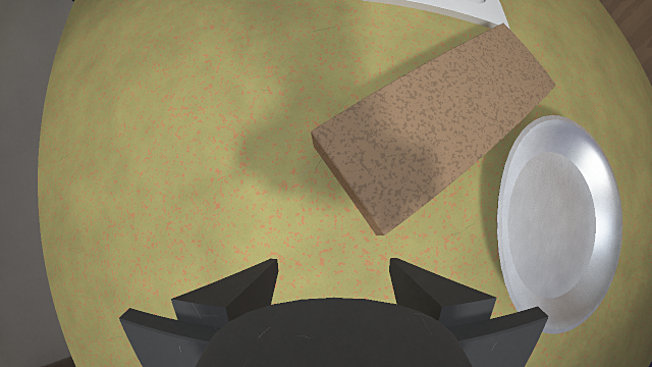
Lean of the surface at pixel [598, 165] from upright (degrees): 44
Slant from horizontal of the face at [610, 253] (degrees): 48
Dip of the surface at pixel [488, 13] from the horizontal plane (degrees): 0
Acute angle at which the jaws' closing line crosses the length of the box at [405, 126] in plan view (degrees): 34
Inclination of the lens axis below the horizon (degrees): 79
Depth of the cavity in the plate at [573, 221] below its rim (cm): 1.9
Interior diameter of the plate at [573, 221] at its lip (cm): 15.4
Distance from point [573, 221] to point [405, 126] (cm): 16.8
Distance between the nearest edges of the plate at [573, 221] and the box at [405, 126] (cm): 0.6
